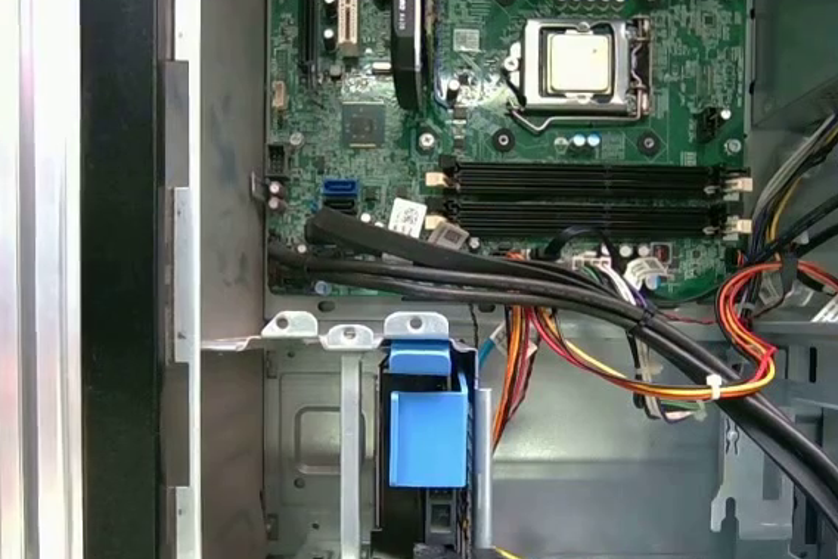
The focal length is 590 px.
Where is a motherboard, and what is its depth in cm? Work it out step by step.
Position in the image: (489, 117)
Edges: (267, 138), (744, 138)
Size in pixels = 744 - 267 = 477 px
Actual size ≈ 24.5 cm
Distance from the camera = focal length · actual size / size in pixels = 590 · 24.5 / 477 = 30.3 cm
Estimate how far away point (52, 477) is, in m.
0.317
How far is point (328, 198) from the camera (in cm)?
29.1
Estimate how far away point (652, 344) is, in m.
0.239
